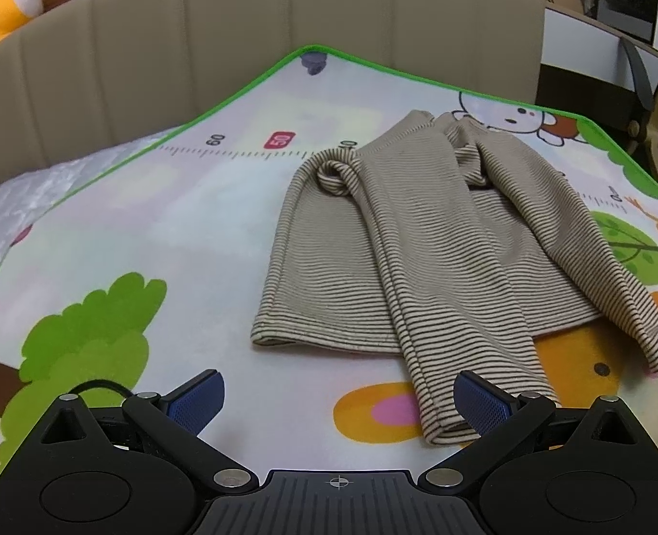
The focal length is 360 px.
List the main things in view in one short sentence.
In view are a striped long-sleeved top, a cartoon-printed mat, a beige padded panel behind it, and a black gripper with blue pads.

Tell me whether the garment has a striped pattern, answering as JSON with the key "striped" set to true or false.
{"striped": true}

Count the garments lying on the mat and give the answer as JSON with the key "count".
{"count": 1}

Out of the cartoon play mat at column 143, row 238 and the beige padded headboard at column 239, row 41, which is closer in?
The cartoon play mat.

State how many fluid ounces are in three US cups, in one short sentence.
Three US cups equal 24 US fluid ounces.

